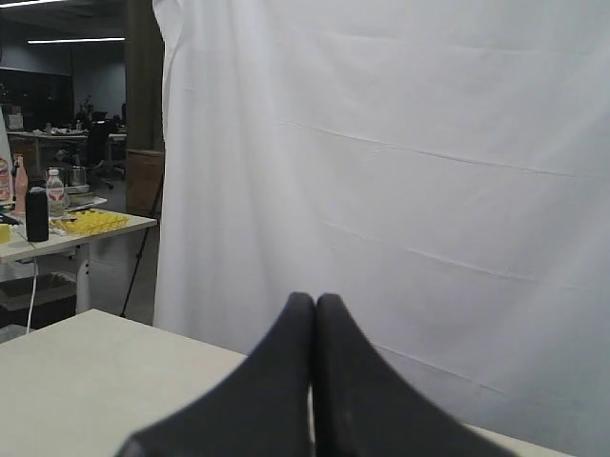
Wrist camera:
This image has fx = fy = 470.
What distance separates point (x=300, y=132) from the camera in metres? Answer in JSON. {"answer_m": 1.3}
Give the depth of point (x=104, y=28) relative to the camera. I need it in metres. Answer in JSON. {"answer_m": 5.5}
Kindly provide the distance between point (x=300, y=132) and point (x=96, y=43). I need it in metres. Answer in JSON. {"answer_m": 5.3}
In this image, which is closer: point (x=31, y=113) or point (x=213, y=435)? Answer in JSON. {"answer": "point (x=213, y=435)"}
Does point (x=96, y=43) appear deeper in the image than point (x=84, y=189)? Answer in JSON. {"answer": true}
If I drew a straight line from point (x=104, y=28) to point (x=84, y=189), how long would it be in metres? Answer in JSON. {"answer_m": 4.0}
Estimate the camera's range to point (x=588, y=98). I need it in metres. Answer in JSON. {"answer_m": 1.0}
